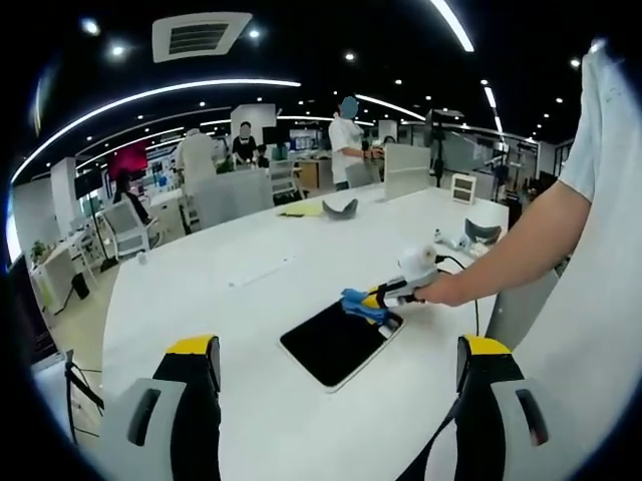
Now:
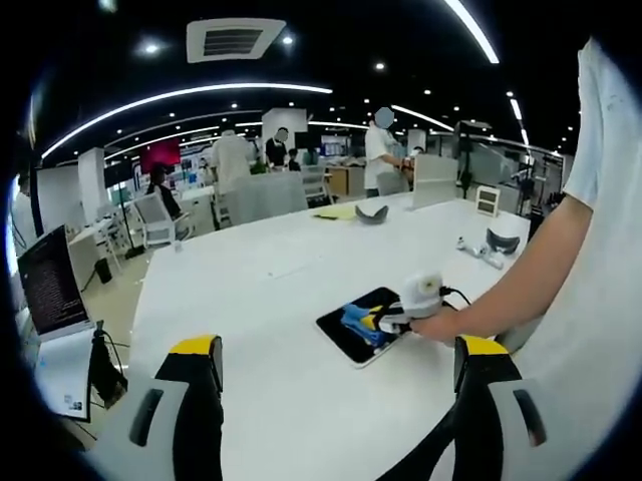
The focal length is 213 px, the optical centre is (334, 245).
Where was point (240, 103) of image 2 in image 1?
[207, 101]
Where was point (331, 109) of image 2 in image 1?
[300, 103]
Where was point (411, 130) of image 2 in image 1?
[382, 121]
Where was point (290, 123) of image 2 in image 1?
[258, 119]
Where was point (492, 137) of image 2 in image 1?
[464, 125]
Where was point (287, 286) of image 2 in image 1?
[249, 297]
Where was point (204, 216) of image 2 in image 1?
[173, 221]
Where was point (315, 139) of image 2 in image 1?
[284, 134]
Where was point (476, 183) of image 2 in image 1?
[450, 171]
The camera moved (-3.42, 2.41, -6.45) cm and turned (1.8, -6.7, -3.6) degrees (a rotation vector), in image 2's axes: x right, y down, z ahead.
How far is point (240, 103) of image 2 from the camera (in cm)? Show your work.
Match in image 1: (207, 101)
Lens distortion: too large to triangulate
Depth by eye: about 426.5 cm
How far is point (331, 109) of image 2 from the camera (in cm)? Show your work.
Match in image 1: (300, 103)
Lens distortion: too large to triangulate
Depth by eye: about 547.7 cm
